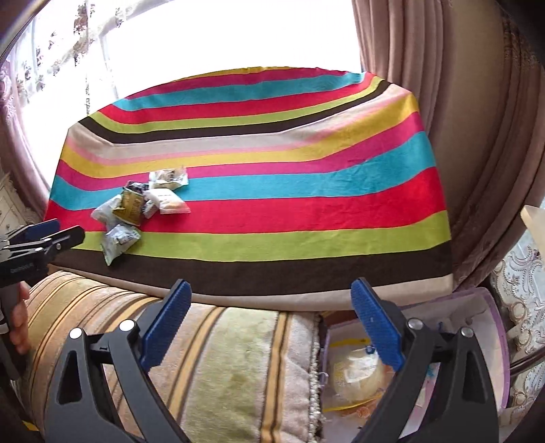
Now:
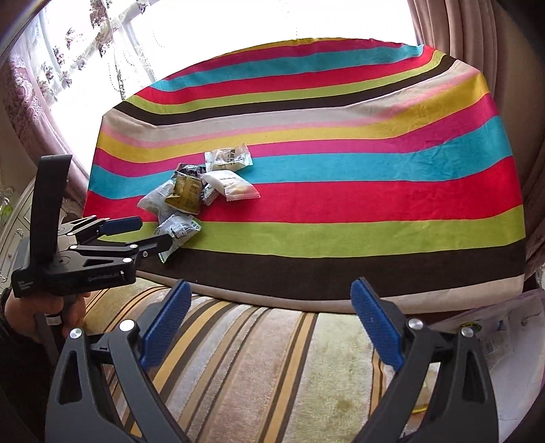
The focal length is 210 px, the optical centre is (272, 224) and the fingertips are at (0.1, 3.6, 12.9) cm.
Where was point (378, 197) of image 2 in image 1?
[293, 211]
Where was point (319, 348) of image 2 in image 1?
[220, 330]
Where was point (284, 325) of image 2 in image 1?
[195, 313]
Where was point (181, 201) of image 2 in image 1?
[125, 213]
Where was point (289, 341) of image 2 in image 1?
[196, 324]
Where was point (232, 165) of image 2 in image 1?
[170, 184]
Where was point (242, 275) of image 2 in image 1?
[169, 275]
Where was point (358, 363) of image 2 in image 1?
[255, 346]
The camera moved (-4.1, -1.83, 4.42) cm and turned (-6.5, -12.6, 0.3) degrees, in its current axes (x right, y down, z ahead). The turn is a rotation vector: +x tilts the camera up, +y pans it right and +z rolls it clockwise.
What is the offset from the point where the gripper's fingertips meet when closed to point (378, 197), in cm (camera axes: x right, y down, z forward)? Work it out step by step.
Same point in image 1: (293, 211)
Lens distortion: too large to triangulate
Depth by eye ~ 23.7 cm
Right of the camera ~ 13.3 cm
Down from the camera ~ -3.4 cm
Offset = (right, down, depth) - fingertips = (13.3, -3.4, 23.7) - (0.1, 3.6, 12.9) = (13.2, -7.0, 10.8) cm
Between the fingers? no
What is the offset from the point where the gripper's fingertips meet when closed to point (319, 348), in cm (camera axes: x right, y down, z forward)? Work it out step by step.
Same point in image 1: (220, 330)
Lens distortion: too large to triangulate
Depth by eye ~ 13.3 cm
Right of the camera ~ 3.5 cm
Down from the camera ~ 9.2 cm
Offset = (right, down, depth) - fingertips = (3.5, 9.2, 13.3) - (0.1, 3.6, 12.9) = (3.4, 5.6, 0.4) cm
Between the fingers? no
